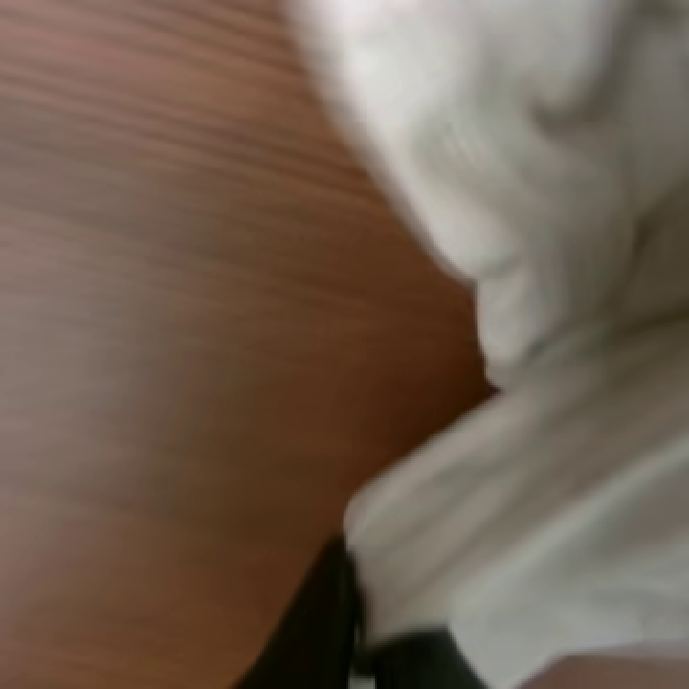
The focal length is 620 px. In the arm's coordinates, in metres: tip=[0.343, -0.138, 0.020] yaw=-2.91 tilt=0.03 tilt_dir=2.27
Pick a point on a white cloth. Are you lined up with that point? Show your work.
White cloth: at (680, 169)
Going straight down, the gripper lands at: (362, 439)
Gap right in the image ≈ 0.052 m
Gap up in the image ≈ 0.054 m
Image right, in the arm's axes = (cos(yaw), sin(yaw)) = (cos(-2.91), sin(-2.91)) = (-0.973, -0.230)
Image up, in the arm's axes = (-sin(yaw), cos(yaw)) = (0.230, -0.973)
Move = gap right × image right + gap up × image up = 0.052 × (-0.973, -0.230) + 0.054 × (0.230, -0.973) = (-0.038, -0.065) m
Target = tip + move = (0.343, -0.138) + (-0.038, -0.065) = (0.305, -0.203) m
Distance to move = √((-0.038)² + (-0.065)²) = 0.075 m
Lined up (within 0.02 m)? 0.075 ≥ 0.02, so no
